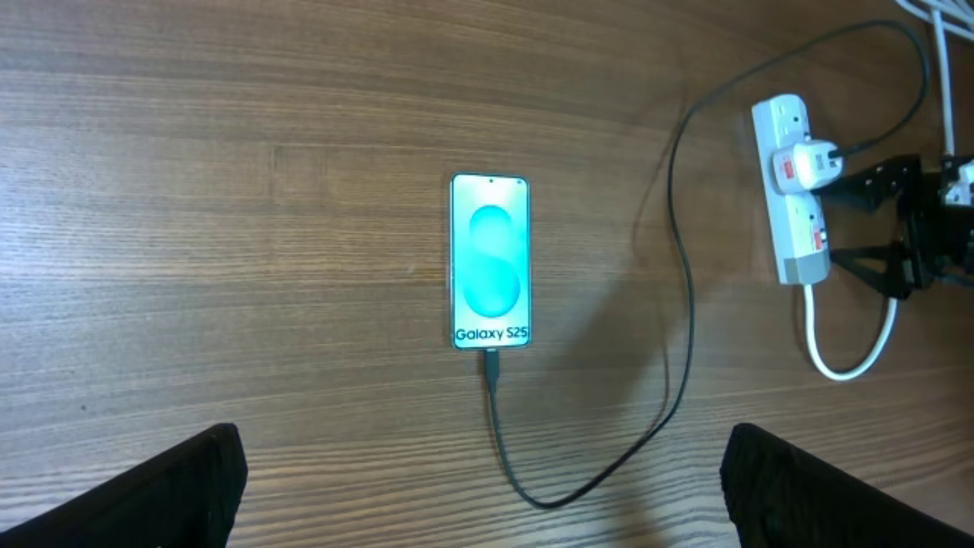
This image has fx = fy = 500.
The phone, length end to end? Tell me briefly. -> 5.7 in, roughly.
The phone width? Answer in a sentence. -> My estimate is 2.7 in.
